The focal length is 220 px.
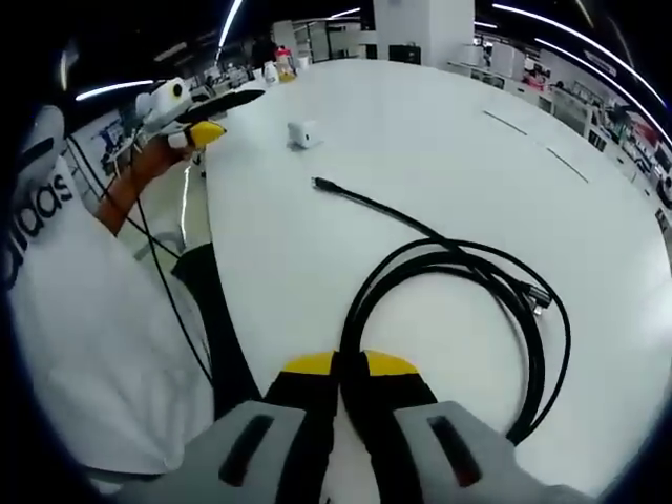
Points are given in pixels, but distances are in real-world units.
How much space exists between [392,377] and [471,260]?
0.11m

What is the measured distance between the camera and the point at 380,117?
0.33 m

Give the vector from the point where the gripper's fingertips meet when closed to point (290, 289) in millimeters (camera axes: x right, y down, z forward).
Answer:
(-54, -31, 31)

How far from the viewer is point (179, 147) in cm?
23.1

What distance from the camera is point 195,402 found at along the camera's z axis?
0.571 ft

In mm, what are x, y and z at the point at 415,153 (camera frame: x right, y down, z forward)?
(84, -129, 249)

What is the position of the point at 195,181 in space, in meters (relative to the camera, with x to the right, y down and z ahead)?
(-1.534, -0.756, 1.749)

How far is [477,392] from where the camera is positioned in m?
0.10

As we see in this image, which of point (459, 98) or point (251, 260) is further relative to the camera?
point (459, 98)

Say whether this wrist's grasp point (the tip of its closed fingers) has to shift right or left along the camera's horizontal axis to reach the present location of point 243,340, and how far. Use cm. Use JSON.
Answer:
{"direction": "left", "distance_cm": 8.6}

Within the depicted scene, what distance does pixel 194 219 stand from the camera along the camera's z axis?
139.3 centimetres

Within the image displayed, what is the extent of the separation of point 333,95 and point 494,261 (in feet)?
1.78

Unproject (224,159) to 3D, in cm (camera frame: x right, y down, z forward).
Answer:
(-21.0, -16.5, 30.7)

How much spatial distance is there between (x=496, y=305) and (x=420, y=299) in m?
0.06

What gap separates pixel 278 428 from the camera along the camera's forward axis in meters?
0.05

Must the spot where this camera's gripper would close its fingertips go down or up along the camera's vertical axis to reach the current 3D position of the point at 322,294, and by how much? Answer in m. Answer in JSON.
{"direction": "up", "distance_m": 0.029}

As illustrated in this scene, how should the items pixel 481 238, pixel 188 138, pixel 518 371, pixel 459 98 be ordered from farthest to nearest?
pixel 459 98 > pixel 188 138 > pixel 481 238 > pixel 518 371

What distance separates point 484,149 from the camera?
0.26 m

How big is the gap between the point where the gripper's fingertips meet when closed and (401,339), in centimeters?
2.3

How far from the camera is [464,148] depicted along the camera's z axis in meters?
0.26

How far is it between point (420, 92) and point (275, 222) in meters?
0.53

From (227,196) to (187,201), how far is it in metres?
1.91

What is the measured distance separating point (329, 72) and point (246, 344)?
1105 millimetres

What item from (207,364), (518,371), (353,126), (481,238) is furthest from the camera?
(353,126)

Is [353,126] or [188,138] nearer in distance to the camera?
[188,138]

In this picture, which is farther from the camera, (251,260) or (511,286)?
(251,260)

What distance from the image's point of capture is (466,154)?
0.25 meters
